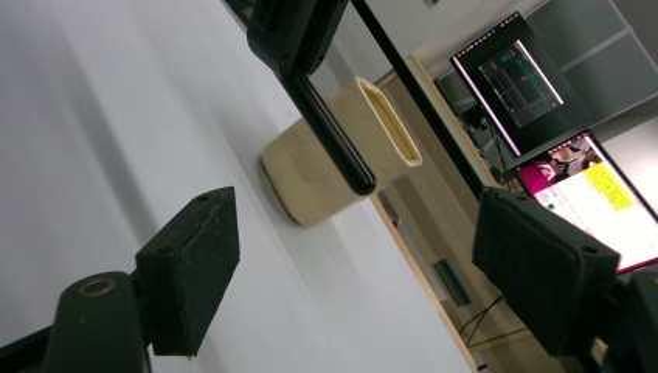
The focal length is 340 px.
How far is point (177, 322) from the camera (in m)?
0.066
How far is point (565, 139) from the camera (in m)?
1.535
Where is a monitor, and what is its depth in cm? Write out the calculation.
Location: (506, 67)
Edge pixels: (484, 35), (553, 138)
Size in the image = √((553 − 484)² + (138 − 35)²) = 124 px
Actual size ≈ 59.6 cm
Distance from the camera = focal length × actual size ÷ size in the image = 340 × 59.6 ÷ 124 = 163.4 cm
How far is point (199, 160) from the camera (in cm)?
23.5
